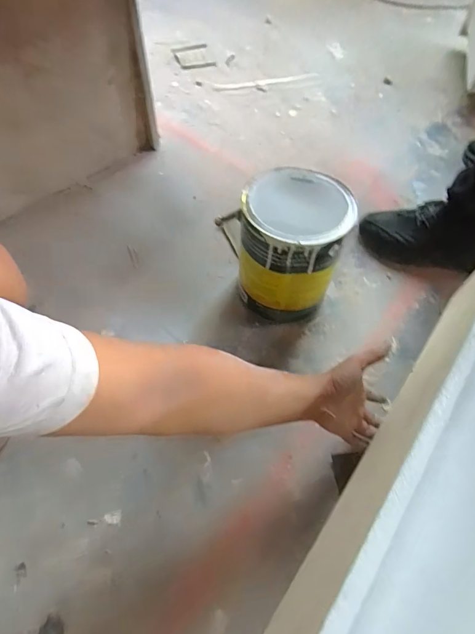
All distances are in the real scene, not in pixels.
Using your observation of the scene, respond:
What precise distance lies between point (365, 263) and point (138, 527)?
594 mm

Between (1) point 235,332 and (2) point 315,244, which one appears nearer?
(2) point 315,244

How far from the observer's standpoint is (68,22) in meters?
0.592

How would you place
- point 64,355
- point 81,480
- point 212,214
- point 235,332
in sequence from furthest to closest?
point 212,214, point 235,332, point 81,480, point 64,355

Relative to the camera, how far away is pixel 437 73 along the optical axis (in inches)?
45.22

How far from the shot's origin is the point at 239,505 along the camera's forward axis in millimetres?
510

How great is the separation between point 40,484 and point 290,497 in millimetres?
344

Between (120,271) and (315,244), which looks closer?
(315,244)

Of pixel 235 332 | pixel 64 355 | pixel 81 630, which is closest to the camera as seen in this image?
pixel 64 355

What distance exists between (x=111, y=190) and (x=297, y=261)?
54.9 centimetres

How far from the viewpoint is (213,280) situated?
697 millimetres

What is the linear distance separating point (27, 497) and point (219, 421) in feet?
1.102

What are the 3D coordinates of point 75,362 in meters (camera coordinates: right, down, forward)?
(-0.104, 0.029, 0.240)

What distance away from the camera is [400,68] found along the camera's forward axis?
3.830 feet

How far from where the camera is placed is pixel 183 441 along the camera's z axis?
1.772 feet

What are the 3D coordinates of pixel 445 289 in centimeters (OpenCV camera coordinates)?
(38.8, -5.1, 69.8)

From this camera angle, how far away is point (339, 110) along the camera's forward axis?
1.014 m

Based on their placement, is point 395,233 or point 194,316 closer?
point 194,316

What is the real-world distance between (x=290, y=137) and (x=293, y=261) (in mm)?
595

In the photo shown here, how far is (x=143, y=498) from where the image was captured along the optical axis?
0.513 m

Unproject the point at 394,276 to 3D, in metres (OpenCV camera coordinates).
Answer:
(0.304, -0.079, 0.727)

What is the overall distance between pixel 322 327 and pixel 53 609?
0.539 meters

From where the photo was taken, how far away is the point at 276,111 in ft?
3.286
